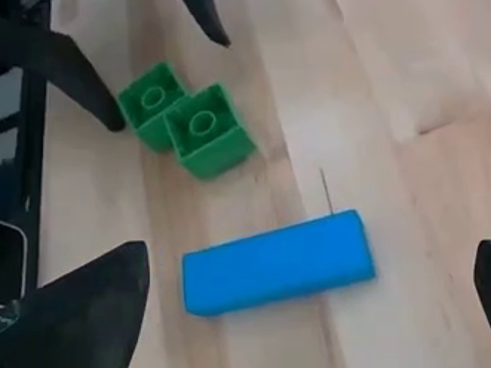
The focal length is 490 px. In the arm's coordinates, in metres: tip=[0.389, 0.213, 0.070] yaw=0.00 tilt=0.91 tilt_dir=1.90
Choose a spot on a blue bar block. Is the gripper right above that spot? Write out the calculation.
Blue bar block: pixel (307, 258)
Spot straight below the gripper: (390, 330)
Offset right in the image: about -0.026 m
Offset up in the image: about 0.025 m
Image right, in the arm's axes = (cos(yaw), sin(yaw)) = (cos(0.00), sin(0.00)) = (1.000, 0.000)
Image up, in the arm's axes = (-sin(yaw), cos(yaw)) = (0.000, 1.000)
Move = offset right * image right + offset up * image up = -0.026 * (1.000, 0.000) + 0.025 * (0.000, 1.000) = (-0.026, 0.025) m
Target = tip + move = (0.389, 0.213) + (-0.026, 0.025) = (0.363, 0.238) m
Length of the move = sqrt((-0.026)^2 + 0.025^2) = 0.036 m
Lined up (within 0.02 m)? 0.036 >= 0.02, so no
